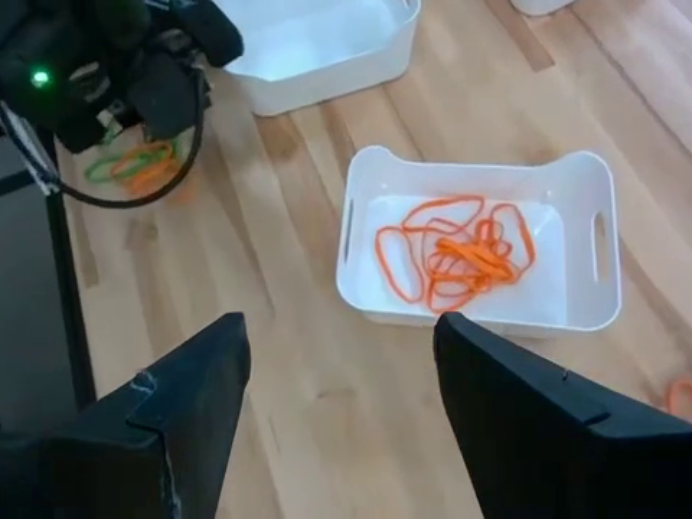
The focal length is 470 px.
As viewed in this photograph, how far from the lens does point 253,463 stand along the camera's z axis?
39.2 cm

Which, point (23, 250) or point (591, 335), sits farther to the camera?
point (23, 250)

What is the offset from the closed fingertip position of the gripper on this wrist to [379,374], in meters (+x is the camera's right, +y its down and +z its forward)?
(0.027, 0.080, 0.298)

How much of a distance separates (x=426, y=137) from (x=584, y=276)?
0.194 meters

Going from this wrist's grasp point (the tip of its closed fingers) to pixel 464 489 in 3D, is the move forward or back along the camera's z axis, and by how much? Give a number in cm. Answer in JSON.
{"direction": "forward", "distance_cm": 26.5}

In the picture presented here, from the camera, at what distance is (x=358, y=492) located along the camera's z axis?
379mm

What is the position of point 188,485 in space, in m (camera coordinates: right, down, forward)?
(-0.022, 0.032, 0.064)

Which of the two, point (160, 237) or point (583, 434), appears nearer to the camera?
point (583, 434)

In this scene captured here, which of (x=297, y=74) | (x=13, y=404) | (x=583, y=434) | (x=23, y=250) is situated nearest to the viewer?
(x=583, y=434)

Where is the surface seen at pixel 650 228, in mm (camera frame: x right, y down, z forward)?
(262, -27, 429)

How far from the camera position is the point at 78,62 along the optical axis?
30.6cm

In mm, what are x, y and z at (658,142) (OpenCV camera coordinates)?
(284, -108, 454)

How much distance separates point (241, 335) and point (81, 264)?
1.480 feet

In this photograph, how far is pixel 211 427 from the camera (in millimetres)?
75

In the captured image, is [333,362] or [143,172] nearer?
[333,362]

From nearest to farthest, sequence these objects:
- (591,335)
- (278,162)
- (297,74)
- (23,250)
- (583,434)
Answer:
(583,434), (591,335), (297,74), (278,162), (23,250)

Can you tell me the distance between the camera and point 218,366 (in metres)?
0.078

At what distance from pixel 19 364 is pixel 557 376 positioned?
5.140 ft

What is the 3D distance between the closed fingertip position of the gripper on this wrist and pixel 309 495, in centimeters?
32.4

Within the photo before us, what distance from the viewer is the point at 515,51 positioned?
50.2cm

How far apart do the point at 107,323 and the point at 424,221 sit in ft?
1.061

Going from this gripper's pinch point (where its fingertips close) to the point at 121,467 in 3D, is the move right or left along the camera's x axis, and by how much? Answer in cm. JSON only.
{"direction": "left", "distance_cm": 2.2}

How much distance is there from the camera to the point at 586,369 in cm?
39.6

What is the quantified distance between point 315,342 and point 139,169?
0.276 meters

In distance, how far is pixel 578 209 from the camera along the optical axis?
1.350 ft

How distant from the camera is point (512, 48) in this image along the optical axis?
0.503 metres

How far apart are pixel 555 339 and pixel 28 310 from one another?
145.4 cm
